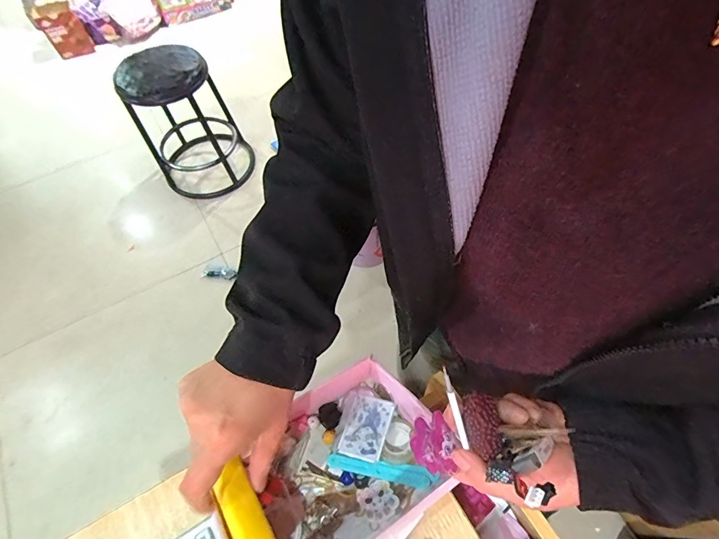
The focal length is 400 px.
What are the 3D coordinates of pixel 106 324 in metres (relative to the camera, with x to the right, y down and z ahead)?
(-0.842, 0.189, 1.404)

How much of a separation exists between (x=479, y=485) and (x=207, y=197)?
5.549ft

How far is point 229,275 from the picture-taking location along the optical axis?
151.6 centimetres

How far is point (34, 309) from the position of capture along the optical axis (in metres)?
1.461

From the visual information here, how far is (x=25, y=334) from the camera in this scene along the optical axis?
56.36 inches

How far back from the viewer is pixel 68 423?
48.74 inches

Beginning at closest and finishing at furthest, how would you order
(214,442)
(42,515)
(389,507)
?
(214,442) < (389,507) < (42,515)

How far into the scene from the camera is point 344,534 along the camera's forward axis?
1.145ft

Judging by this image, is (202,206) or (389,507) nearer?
(389,507)

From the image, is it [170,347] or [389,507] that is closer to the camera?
[389,507]

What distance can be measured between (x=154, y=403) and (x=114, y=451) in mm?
171

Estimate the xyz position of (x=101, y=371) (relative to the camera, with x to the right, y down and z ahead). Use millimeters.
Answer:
(-804, 325, 1310)

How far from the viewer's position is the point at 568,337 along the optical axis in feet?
0.640

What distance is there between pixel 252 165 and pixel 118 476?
1.261m

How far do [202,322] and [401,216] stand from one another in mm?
1247

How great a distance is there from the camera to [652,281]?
155mm

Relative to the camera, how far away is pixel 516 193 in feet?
0.592

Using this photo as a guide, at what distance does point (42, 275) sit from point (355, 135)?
1.693 m

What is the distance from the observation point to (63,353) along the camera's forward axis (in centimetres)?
136.1

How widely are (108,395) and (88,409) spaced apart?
0.202 ft

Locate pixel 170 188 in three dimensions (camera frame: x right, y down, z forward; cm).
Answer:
(-78.9, -33.8, 177.0)

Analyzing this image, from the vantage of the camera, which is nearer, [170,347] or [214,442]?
[214,442]

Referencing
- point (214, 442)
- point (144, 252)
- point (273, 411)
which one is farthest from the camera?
point (144, 252)
